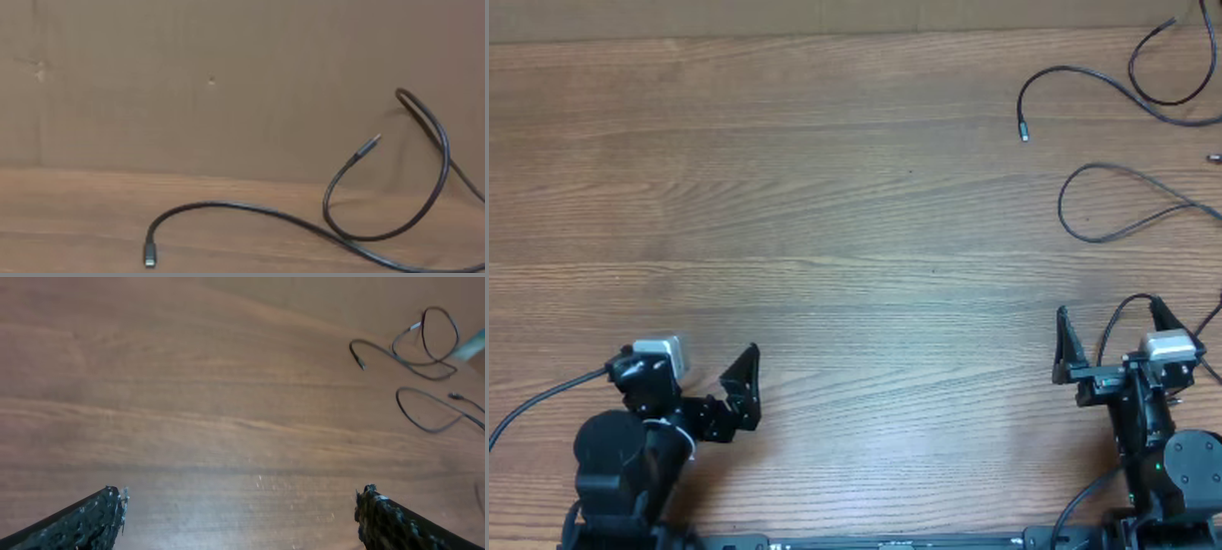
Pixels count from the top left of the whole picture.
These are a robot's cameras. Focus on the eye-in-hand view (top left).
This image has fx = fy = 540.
depth of the plain brown wall at (111,13)
22.4 inches
Work out how much farther point (338,211) lies from the camera than point (301,247) does.
3.2 inches
What distance separates point (30,13) from the camera?
22.1 inches
is point (47,189) more distant from the lens than point (316,265)
(yes/no)
Yes
From this vantage point, how far off is point (285,223)?
21.3 inches
I'm wondering how far the plain brown wall at (111,13) is from point (316,265).
12.9 inches
